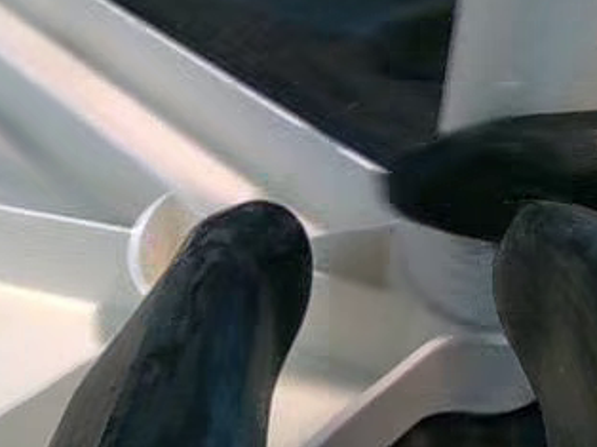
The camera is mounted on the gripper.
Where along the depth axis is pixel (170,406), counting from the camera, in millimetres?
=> about 64 millimetres
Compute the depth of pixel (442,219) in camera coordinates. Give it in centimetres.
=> about 16.6 centimetres
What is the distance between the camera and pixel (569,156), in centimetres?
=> about 15.3 centimetres
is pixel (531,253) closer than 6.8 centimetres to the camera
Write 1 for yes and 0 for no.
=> 0
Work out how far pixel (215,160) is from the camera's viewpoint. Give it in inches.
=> about 9.8 inches
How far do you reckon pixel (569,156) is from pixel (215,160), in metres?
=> about 0.126 metres
